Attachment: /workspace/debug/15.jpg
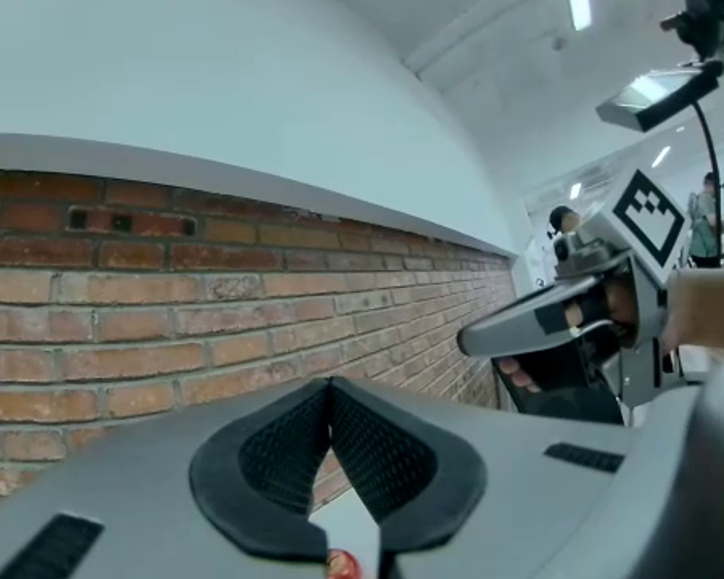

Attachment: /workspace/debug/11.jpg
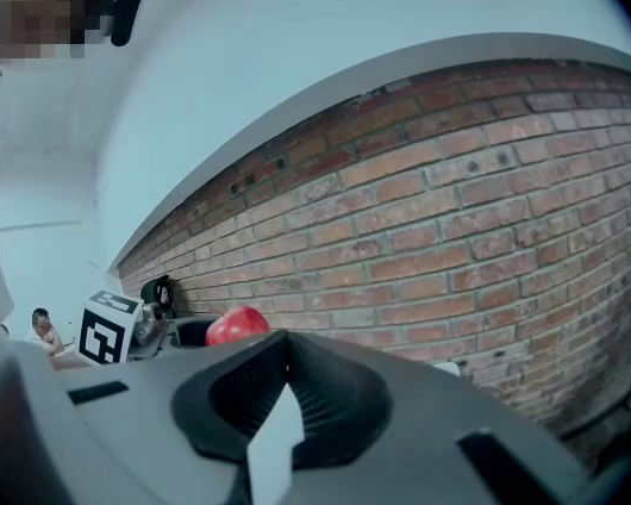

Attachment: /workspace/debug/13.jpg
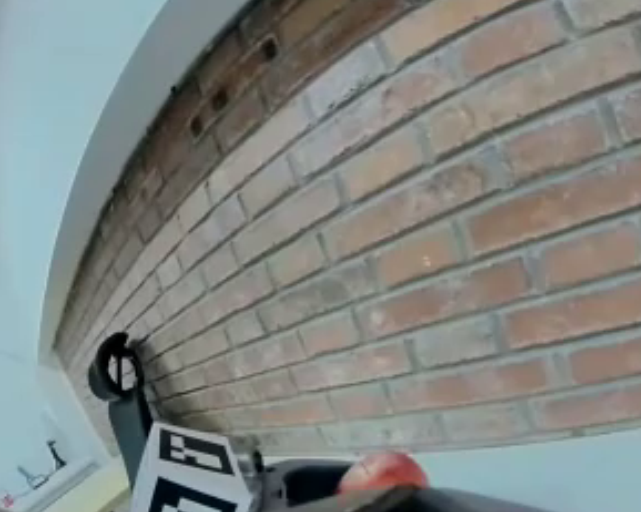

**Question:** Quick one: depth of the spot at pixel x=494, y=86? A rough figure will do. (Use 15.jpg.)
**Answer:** 200cm.

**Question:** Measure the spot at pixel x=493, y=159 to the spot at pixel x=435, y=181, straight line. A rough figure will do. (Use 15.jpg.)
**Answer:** 240cm.

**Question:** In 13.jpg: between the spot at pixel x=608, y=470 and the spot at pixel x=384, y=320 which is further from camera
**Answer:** The spot at pixel x=384, y=320.

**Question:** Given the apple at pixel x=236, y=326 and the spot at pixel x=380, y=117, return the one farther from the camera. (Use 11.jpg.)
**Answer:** The spot at pixel x=380, y=117.

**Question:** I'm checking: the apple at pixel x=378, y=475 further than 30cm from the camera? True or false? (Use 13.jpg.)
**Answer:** False.

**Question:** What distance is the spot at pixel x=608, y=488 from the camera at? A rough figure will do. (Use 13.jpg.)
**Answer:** 18cm.

